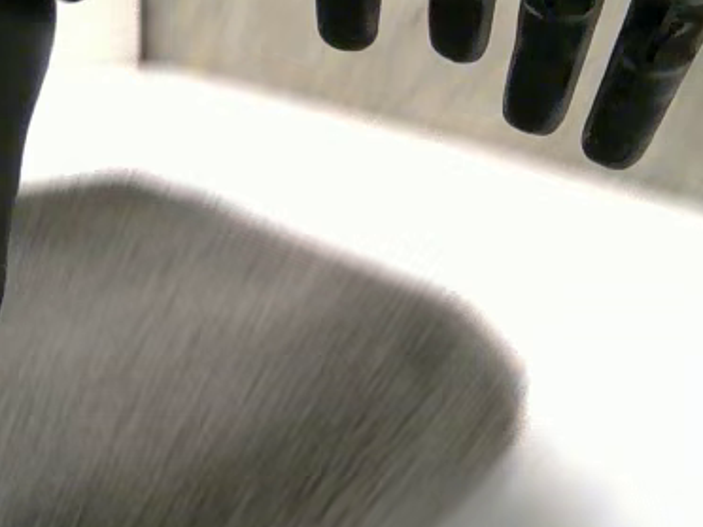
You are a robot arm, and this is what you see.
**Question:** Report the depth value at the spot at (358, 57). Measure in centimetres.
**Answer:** Roughly 73.7 cm.

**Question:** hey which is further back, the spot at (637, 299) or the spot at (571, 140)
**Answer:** The spot at (571, 140).

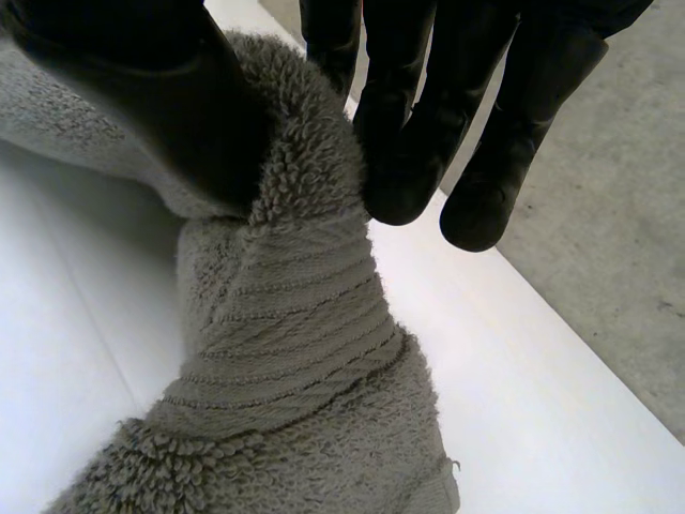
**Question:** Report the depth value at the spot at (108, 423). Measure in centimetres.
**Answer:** Roughly 21.8 cm.

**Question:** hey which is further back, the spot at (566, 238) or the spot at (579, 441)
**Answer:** The spot at (566, 238).

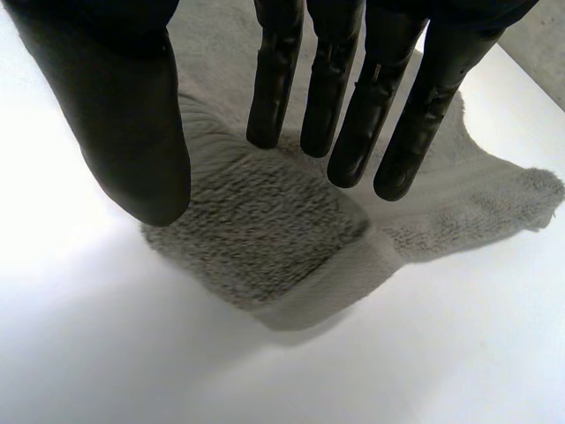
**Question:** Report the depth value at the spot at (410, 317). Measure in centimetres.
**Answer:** Roughly 21.0 cm.

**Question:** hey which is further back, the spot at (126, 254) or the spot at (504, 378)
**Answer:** The spot at (504, 378).

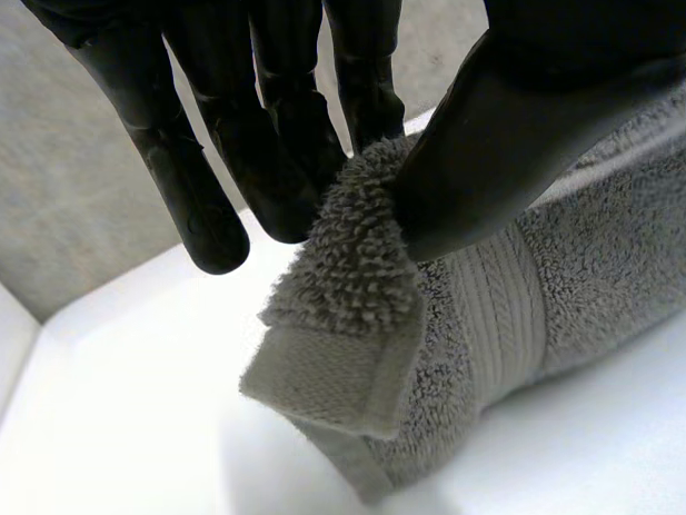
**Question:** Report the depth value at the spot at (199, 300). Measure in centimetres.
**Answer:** Roughly 51.2 cm.

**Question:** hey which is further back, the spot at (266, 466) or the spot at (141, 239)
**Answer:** The spot at (141, 239).

